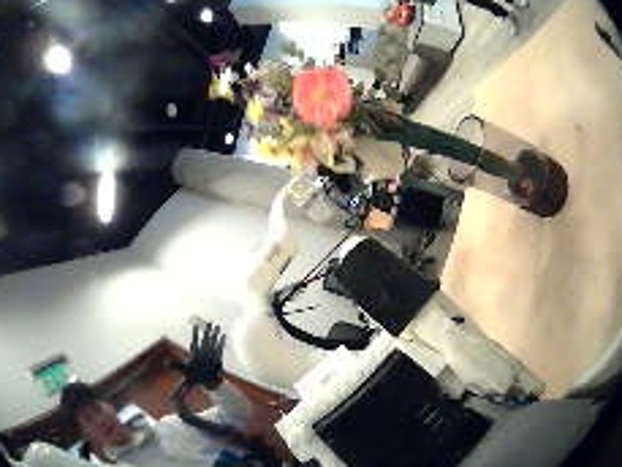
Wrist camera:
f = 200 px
<question>What's the depth of the spot at pixel column 308, row 237 in this frame? Give it in m. Answer in a sentence.</question>
<answer>By my estimate, the spot at pixel column 308, row 237 is 2.69 meters from the camera.</answer>
<question>Guess how far the spot at pixel column 134, row 226 is from the lens. Give it in m. Answer in a sentence.</question>
<answer>The spot at pixel column 134, row 226 appears at a camera distance of 2.40 meters.</answer>
<question>Would the spot at pixel column 346, row 63 be farther from the viewpoint than the spot at pixel column 245, row 389?</question>
<answer>yep</answer>
